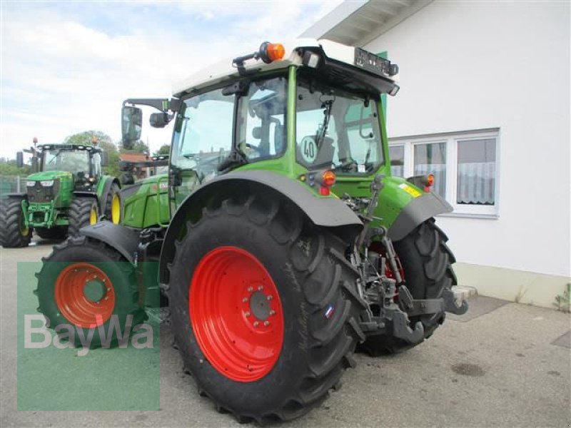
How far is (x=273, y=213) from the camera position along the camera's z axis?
2.60 metres

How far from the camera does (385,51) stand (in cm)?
705

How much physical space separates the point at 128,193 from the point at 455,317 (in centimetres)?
387

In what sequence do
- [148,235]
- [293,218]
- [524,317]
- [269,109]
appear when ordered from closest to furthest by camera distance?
[293,218] < [269,109] < [148,235] < [524,317]

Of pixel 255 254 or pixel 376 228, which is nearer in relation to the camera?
pixel 255 254

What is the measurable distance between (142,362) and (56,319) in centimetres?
100

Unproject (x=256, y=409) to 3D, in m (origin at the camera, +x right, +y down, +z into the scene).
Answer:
(-0.17, 1.16, 2.66)

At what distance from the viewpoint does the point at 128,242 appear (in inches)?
160

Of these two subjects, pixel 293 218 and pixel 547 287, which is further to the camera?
pixel 547 287

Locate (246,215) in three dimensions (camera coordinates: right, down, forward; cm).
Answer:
(-24, 1, 270)

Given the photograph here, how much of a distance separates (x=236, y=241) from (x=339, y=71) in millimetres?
1425

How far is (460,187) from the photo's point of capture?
250 inches

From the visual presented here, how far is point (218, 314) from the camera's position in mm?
3189

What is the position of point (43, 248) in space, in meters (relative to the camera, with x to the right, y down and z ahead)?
(-5.72, 0.82, 10.57)

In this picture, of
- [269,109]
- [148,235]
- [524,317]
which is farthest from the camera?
[524,317]

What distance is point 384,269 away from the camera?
332 cm

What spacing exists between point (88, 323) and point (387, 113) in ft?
17.0

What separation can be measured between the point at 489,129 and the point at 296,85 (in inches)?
153

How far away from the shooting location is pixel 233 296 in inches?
125

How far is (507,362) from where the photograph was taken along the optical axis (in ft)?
12.6

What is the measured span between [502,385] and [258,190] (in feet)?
7.89

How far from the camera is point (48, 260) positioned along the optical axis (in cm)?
405
